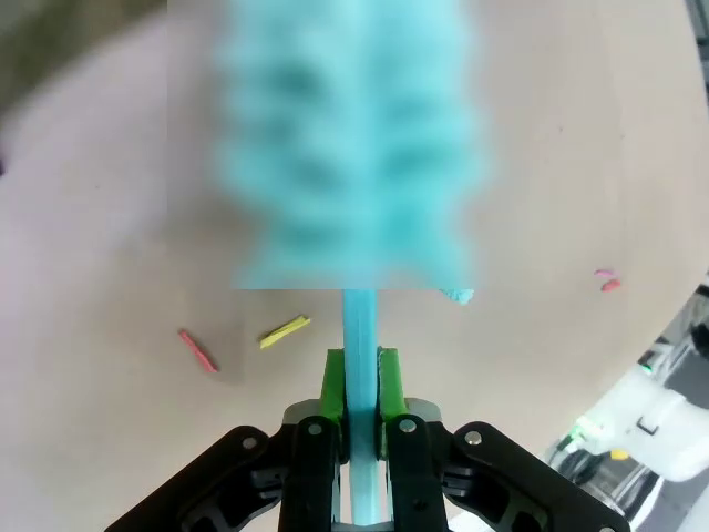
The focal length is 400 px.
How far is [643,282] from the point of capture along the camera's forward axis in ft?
1.090

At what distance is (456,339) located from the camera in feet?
0.834

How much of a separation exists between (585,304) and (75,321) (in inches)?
14.09

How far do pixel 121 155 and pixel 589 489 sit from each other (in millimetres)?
965

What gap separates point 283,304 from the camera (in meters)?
0.204

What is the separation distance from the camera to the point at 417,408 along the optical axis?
0.116 meters

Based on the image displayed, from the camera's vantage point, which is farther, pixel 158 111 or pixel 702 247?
pixel 702 247

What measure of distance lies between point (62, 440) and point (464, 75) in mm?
314

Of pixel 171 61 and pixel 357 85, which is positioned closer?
pixel 357 85

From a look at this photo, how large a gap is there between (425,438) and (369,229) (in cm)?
5.6

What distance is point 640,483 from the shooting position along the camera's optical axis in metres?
0.662

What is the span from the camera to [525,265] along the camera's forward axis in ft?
0.845

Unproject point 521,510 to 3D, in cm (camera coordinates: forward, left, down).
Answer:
(7.9, -4.0, 5.7)

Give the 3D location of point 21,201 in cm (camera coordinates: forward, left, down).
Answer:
(13.9, 15.6, -3.3)

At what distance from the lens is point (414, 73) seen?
0.089 meters

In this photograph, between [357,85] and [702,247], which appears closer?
[357,85]

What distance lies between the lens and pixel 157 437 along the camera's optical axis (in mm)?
199
